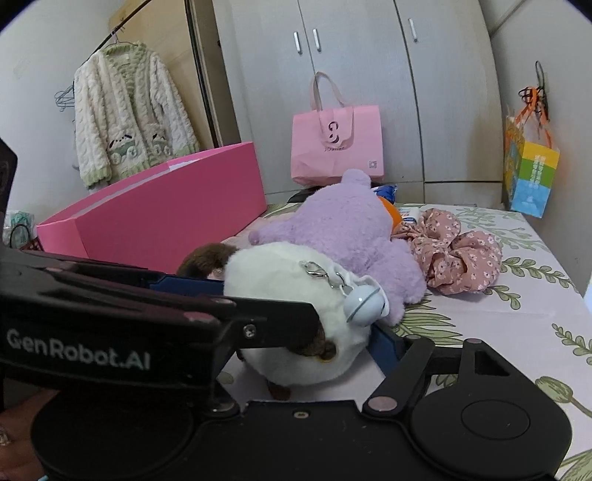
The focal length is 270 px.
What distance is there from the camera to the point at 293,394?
0.139 m

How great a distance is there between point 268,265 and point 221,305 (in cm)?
4.8

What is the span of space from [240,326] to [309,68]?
41.08 inches

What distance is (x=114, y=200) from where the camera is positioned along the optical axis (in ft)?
0.629

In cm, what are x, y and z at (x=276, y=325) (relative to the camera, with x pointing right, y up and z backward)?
(-0.9, -2.3, -10.0)

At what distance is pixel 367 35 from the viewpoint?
709 millimetres

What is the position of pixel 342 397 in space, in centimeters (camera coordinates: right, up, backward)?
(2.2, -7.1, -13.3)

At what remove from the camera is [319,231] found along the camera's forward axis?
169 millimetres

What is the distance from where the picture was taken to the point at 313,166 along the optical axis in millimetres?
885

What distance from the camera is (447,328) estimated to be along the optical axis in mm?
157

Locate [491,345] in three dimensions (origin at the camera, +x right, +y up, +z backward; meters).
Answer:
(0.118, -0.051, -0.135)

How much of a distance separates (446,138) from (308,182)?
54.5cm

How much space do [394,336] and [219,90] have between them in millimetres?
1388

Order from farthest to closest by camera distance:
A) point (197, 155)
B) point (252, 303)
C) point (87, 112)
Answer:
point (87, 112) > point (197, 155) > point (252, 303)

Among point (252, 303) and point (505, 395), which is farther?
point (252, 303)

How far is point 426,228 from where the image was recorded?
0.216 meters

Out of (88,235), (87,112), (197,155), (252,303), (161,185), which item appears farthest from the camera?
(87,112)

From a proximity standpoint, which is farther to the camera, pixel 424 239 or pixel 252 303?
pixel 424 239

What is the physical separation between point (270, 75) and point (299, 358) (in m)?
1.078

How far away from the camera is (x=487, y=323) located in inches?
5.96

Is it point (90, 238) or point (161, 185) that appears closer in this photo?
point (90, 238)

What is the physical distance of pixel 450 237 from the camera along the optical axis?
19.8 cm

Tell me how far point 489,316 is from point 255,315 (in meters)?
0.159
